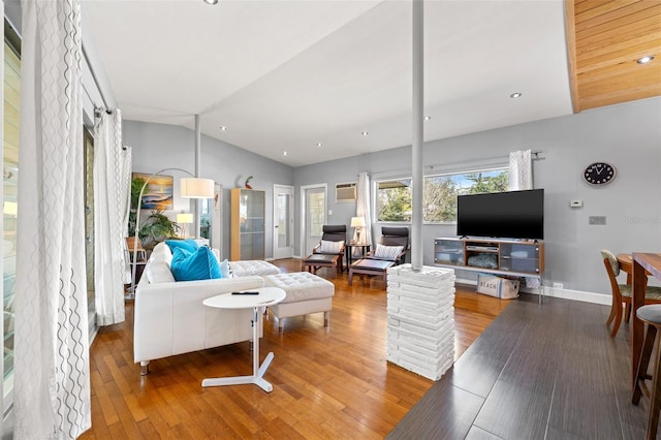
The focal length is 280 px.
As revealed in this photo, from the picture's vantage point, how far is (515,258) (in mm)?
4121

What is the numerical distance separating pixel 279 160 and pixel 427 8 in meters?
5.83

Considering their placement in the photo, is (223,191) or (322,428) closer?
(322,428)

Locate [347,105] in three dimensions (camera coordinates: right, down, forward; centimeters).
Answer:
(26, -171, 426)

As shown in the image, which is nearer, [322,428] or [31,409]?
[31,409]

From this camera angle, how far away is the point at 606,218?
376 cm

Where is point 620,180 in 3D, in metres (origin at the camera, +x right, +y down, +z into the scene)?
(3.75, -0.51, 3.67)

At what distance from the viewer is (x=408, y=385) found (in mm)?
2002

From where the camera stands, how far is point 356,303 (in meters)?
3.86

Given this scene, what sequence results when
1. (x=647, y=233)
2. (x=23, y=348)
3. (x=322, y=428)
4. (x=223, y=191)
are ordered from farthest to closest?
(x=223, y=191), (x=647, y=233), (x=322, y=428), (x=23, y=348)

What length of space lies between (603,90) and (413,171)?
9.94 ft

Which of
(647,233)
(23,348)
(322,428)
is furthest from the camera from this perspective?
(647,233)

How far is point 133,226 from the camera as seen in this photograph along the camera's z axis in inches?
204

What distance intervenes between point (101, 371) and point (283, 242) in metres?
5.90

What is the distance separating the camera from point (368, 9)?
2402mm

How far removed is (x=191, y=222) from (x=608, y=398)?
608cm

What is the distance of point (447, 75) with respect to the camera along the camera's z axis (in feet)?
10.8

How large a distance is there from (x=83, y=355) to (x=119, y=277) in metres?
1.96

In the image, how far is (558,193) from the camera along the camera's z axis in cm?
410

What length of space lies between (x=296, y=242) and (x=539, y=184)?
574 cm

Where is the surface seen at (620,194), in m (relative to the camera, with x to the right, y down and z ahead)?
(3.75, -0.33, 3.68)

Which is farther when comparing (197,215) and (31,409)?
(197,215)

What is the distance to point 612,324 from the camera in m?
3.10
